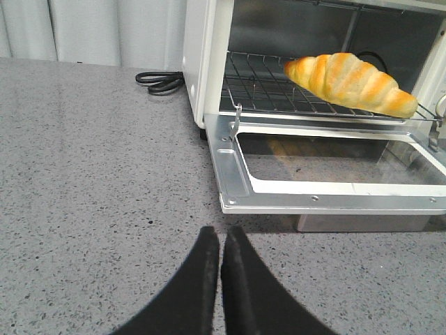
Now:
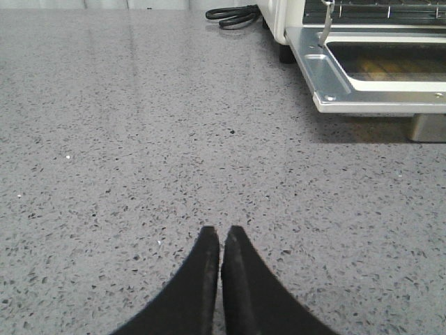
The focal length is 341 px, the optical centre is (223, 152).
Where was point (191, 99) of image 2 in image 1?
[114, 182]
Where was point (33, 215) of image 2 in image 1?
out of view
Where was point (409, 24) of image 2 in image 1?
[305, 116]
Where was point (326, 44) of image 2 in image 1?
[236, 135]
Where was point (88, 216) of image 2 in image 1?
[8, 326]
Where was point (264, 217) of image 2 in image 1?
hidden
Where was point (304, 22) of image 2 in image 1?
[220, 109]
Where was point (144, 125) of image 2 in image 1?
[66, 215]
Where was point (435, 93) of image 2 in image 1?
[312, 196]
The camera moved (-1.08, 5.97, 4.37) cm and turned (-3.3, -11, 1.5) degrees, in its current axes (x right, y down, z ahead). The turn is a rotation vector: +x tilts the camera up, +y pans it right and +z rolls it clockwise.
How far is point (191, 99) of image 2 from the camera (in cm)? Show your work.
Match in image 1: (114, 182)
Lens distortion: small
Corrected for the turn = (114, 182) rotated by (3.3, 11, -1.5) degrees = (184, 163)
Disparity in y = 163 - 99 = 64 px
Pixels from centre = 163 - 152 = 11 px
Depth = (focal length · move down - pixels from centre · move ahead) / disparity = (341 · 5.97 - 11 · 4.37) / 64 = (2035.77 - 48.07) / 64 = 1987.7 / 64 = 31.1 cm
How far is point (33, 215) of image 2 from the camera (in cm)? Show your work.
Match in image 1: out of view, so can't triangulate
Estimated depth ≈ 19.1 cm
